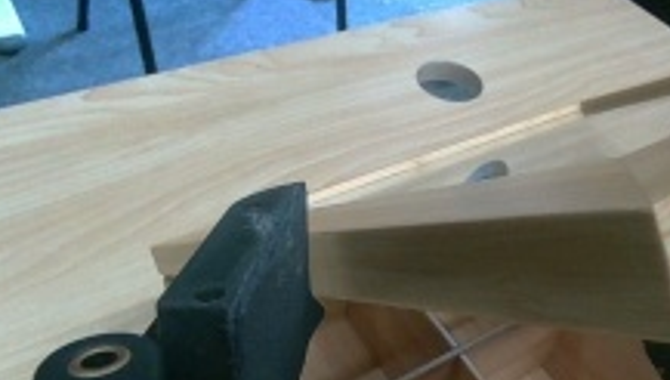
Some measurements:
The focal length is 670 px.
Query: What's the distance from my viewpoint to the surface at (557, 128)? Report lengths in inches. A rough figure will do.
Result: 13
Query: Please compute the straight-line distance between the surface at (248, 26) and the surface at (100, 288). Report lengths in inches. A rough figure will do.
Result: 51
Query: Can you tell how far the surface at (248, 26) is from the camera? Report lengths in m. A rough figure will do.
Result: 1.57
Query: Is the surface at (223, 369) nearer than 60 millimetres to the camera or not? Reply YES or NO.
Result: NO
